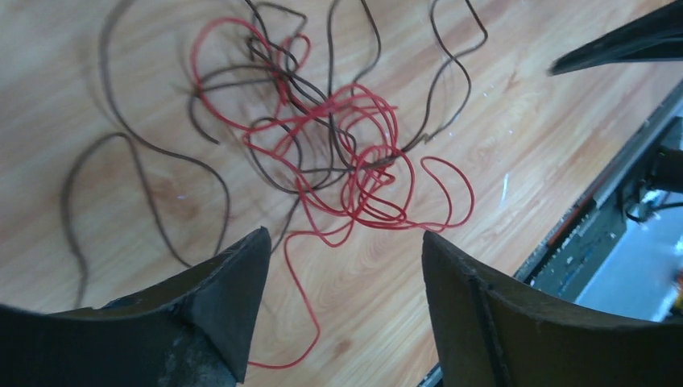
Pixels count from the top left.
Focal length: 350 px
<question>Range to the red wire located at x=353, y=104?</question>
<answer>21.9 cm.</answer>
